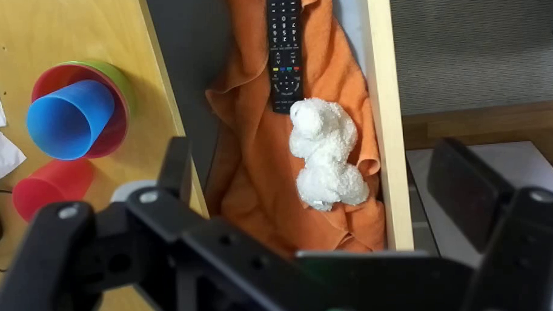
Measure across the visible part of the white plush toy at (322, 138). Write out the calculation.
Real span ~ 15.7 cm
Opposite edges: (314, 98), (335, 202)
Span in pixels = sqrt((335 - 314)**2 + (202 - 98)**2) = 106 px
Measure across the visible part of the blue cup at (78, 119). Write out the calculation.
Real span ~ 9.4 cm
Opposite edges: (32, 139), (113, 105)
Span in pixels = sqrt((113 - 32)**2 + (139 - 105)**2) = 88 px
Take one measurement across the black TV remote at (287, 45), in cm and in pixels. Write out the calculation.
Real span ~ 5.0 cm
Opposite edges: (268, 46), (301, 45)
Span in pixels = sqrt((301 - 268)**2 + (46 - 45)**2) = 33 px
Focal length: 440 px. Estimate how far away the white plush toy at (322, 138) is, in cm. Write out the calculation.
Distance from the camera = focal length * real span / span in pixels = 440 * 15.7 / 106 = 65.2 cm
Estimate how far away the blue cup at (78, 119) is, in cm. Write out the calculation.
Distance from the camera = focal length * real span / span in pixels = 440 * 9.4 / 88 = 47.0 cm
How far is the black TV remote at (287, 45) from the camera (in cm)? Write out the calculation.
Distance from the camera = focal length * real span / span in pixels = 440 * 5.0 / 33 = 66.7 cm
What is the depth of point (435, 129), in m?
1.27
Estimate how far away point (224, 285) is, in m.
0.08
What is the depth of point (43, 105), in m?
0.48
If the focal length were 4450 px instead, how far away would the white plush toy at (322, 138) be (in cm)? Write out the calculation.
Distance from the camera = focal length * real span / span in pixels = 4450 * 15.7 / 106 = 659.1 cm
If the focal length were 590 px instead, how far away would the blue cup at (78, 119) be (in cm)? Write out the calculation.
Distance from the camera = focal length * real span / span in pixels = 590 * 9.4 / 88 = 63.0 cm
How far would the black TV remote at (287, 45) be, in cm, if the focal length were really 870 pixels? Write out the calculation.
Distance from the camera = focal length * real span / span in pixels = 870 * 5.0 / 33 = 131.8 cm
